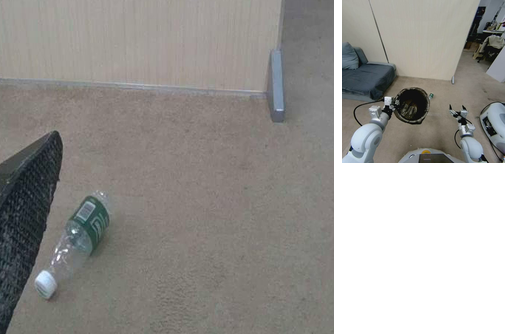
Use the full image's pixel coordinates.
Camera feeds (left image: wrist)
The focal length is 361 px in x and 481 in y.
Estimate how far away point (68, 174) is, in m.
0.796
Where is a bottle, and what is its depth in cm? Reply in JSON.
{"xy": [75, 241], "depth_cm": 61.2}
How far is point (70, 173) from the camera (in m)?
0.799
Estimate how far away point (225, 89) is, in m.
1.100
